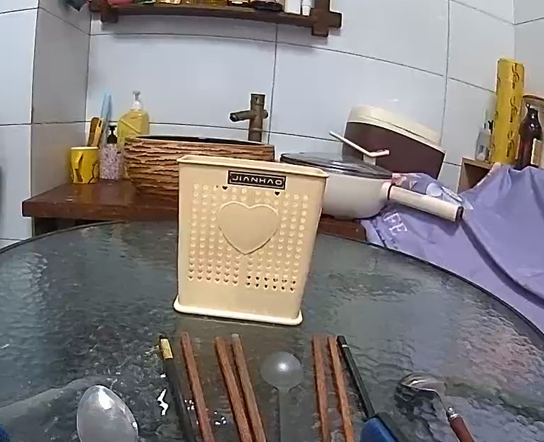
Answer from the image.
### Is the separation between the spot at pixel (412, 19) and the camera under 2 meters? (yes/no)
Yes.

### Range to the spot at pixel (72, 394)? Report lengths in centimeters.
27 centimeters.

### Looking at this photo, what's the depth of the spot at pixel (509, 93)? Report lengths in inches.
49 inches.

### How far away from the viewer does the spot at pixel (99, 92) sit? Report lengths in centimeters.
130 centimeters.

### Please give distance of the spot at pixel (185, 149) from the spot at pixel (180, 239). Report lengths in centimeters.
56 centimeters.

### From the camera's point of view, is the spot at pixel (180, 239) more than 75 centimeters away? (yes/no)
No.

